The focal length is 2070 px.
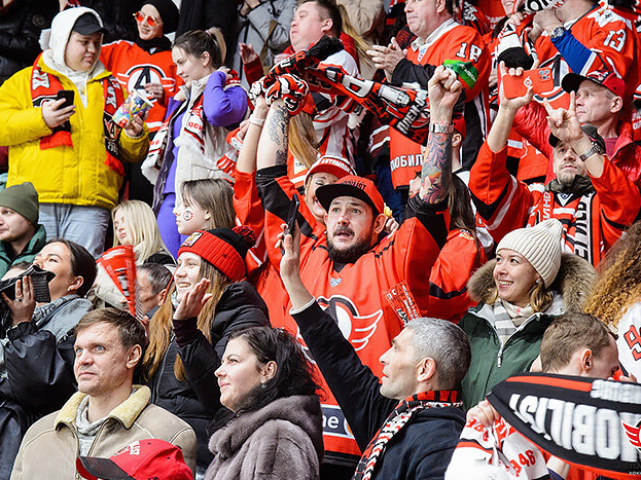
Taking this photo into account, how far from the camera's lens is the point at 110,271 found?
1096cm

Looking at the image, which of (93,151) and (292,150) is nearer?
(292,150)

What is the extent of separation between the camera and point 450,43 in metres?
13.0

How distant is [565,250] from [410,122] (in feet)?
3.38

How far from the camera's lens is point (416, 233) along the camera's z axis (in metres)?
8.61

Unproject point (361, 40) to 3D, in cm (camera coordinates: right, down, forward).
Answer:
(29, -140, 1457)

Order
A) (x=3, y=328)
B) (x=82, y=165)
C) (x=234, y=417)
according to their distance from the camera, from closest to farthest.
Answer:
(x=234, y=417), (x=3, y=328), (x=82, y=165)

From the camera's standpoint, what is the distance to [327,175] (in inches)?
428

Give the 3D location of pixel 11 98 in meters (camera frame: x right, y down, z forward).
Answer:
(-2.25, -1.03, 15.11)

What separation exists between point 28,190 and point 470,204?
376 cm

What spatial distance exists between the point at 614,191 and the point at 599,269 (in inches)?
37.8

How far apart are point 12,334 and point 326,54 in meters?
2.29

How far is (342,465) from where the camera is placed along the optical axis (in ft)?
27.6

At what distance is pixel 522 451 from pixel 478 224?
6.18m

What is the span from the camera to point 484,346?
28.4 feet

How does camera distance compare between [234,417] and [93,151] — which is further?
[93,151]

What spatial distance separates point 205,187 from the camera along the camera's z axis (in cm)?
1196

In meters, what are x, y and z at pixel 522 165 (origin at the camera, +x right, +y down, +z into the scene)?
(1.25, -0.46, 12.83)

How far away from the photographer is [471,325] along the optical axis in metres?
8.88

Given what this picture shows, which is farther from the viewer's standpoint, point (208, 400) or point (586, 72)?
point (586, 72)

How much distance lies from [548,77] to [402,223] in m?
4.77

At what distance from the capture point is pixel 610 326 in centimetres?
763

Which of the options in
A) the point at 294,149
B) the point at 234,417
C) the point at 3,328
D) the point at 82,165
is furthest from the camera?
the point at 82,165
